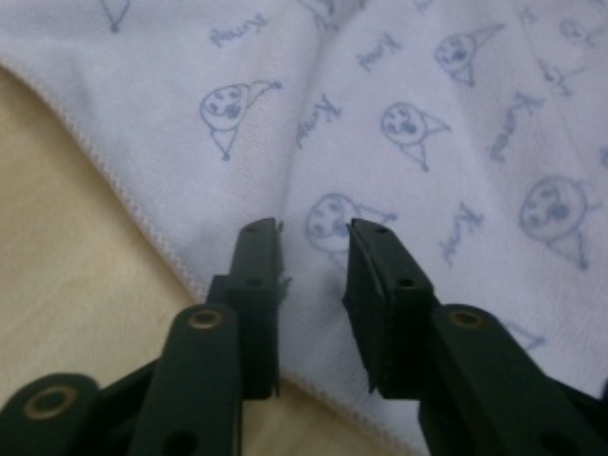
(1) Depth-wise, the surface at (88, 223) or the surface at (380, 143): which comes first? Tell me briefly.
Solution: Pretty sure it's the surface at (88, 223).
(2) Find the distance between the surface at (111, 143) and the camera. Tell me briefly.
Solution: 12.2 cm from the camera.
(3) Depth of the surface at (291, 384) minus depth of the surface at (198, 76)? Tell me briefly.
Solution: Looks like -5.1 cm.
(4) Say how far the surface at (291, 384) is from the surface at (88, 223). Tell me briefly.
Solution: Around 7.6 cm, point to point.
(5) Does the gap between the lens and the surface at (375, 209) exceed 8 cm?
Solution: Yes
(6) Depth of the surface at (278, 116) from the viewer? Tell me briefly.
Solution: The surface at (278, 116) sits about 14.6 cm away.
